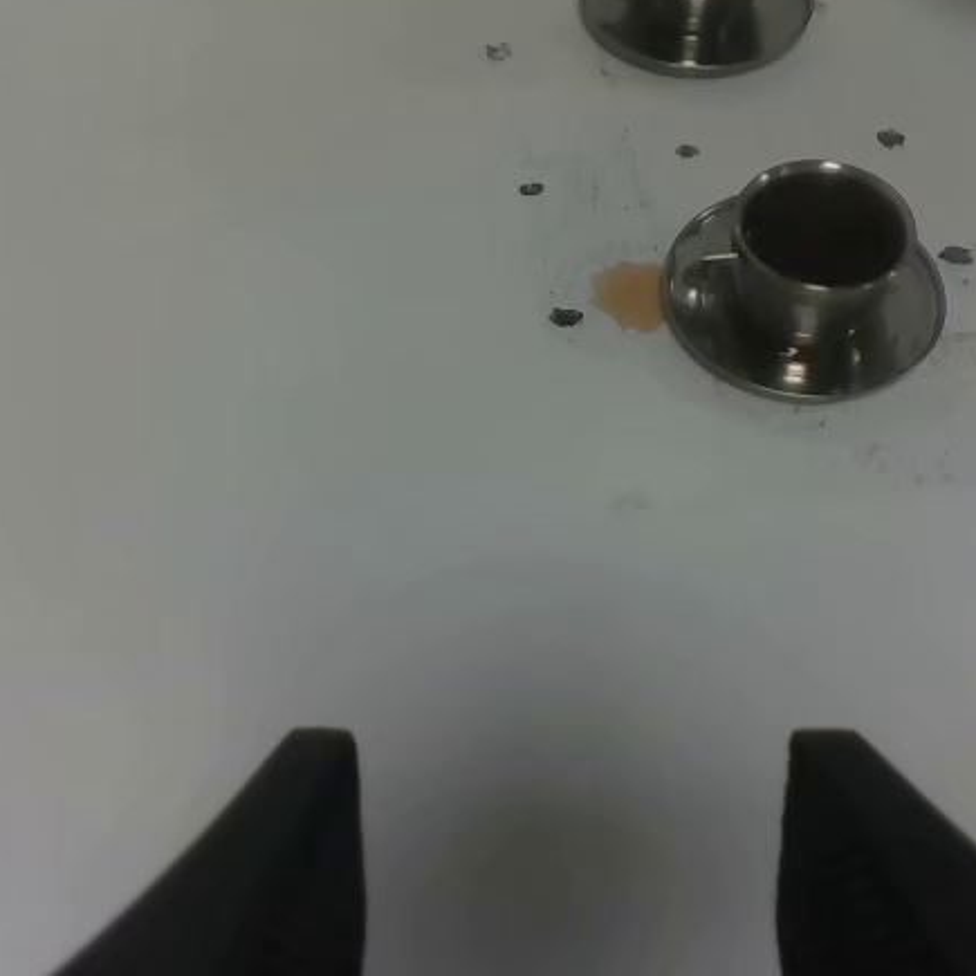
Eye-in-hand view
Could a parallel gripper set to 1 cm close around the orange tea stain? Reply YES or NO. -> NO
